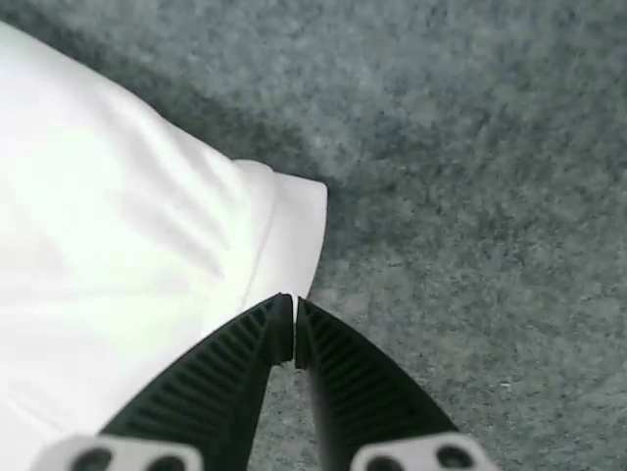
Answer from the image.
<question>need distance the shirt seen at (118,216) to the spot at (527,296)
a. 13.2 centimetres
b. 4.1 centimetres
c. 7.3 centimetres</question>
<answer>a</answer>
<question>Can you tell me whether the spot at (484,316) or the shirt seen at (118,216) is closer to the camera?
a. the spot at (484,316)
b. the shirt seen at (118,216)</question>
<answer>b</answer>
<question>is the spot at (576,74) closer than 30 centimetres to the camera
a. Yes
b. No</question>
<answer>a</answer>
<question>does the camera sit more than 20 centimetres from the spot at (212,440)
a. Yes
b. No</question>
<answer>b</answer>
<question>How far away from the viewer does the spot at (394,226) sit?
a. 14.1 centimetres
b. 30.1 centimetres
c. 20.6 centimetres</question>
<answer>a</answer>
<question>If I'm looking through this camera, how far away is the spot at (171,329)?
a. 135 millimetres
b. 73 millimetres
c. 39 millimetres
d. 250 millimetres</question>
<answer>a</answer>
